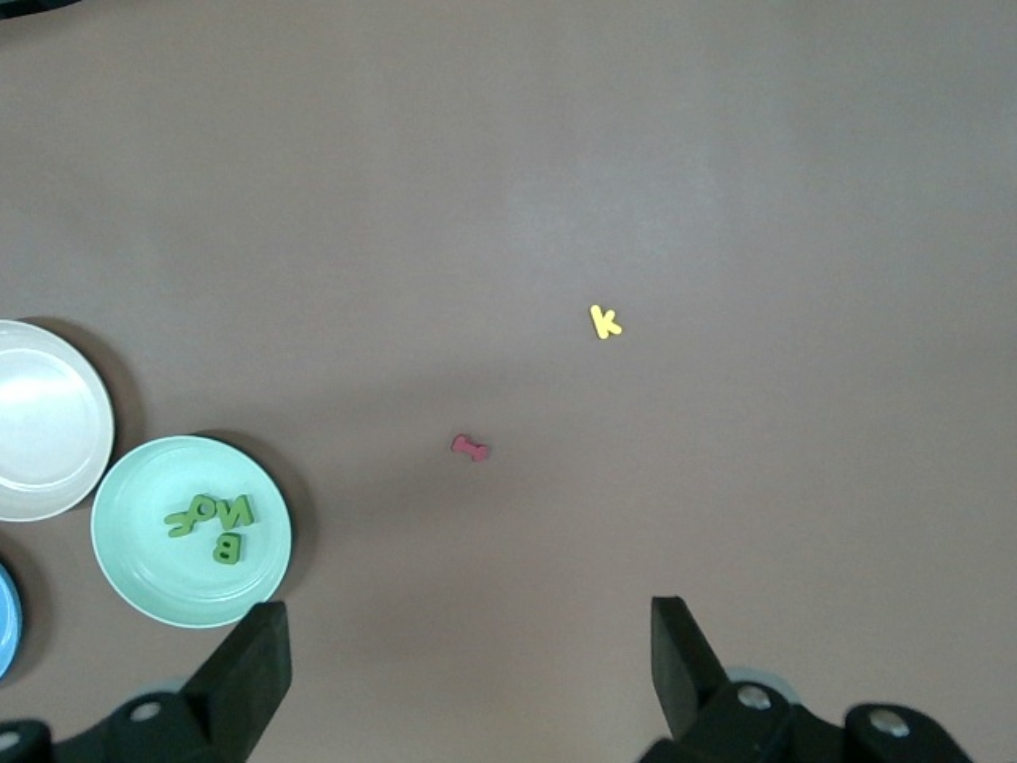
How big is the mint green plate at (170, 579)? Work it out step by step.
Real size ≈ 19.5 cm
Edges: (92, 531), (290, 531)
Apparent size = 290 − 92 = 198 px
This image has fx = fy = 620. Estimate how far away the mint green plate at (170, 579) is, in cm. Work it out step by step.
Distance = focal length × real size ÷ apparent size = 620 × 19.5 ÷ 198 = 61.1 cm
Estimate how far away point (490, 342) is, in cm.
60.0
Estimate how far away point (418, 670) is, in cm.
65.1
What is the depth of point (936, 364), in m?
0.600
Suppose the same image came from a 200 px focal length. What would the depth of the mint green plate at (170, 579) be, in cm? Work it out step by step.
Distance = focal length × real size ÷ apparent size = 200 × 19.5 ÷ 198 = 19.7 cm
